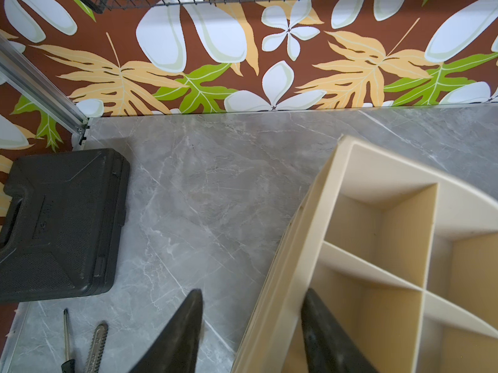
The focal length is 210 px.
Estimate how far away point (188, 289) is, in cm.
35.1
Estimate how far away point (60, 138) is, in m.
0.480
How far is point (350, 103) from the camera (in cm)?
49.1
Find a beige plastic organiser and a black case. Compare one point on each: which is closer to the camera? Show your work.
Beige plastic organiser: at (426, 268), depth ≈ 12.3 cm
Black case: at (53, 259), depth ≈ 31.2 cm
Compare the depths: 12.3 < 31.2
Closer to the camera: beige plastic organiser
